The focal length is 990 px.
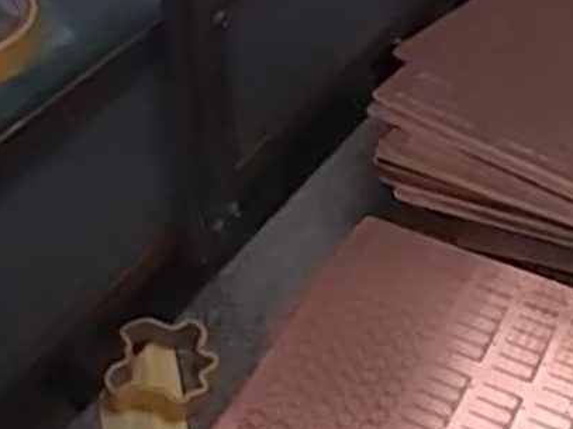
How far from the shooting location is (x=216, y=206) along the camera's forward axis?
0.67m

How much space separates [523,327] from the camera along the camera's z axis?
0.60 metres

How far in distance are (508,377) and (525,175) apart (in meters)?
0.15

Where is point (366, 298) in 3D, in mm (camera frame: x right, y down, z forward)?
(50, 52, 617)

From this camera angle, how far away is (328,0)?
83.4 cm

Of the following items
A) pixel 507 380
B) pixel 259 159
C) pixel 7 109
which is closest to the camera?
pixel 7 109

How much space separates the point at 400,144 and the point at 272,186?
12.8 centimetres

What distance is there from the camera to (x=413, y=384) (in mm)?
563

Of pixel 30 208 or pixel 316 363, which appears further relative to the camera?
pixel 316 363

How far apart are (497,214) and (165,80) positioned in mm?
245

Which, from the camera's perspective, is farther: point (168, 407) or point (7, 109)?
point (168, 407)

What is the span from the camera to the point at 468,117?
0.70 meters

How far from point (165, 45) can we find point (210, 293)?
0.822ft

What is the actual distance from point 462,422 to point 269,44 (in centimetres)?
43.0

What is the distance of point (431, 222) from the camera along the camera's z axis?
694mm

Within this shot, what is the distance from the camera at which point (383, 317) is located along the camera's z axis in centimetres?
59.9

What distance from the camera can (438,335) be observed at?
1.921 feet

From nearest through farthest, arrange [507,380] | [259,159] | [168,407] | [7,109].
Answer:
[7,109], [507,380], [168,407], [259,159]

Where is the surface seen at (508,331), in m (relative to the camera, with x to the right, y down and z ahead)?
(0.131, 0.069, 0.593)

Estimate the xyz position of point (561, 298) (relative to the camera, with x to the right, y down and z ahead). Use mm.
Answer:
(166, 51, 611)

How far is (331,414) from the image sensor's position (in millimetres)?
554

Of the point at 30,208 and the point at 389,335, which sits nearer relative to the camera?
the point at 30,208

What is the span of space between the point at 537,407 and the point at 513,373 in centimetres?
2.4
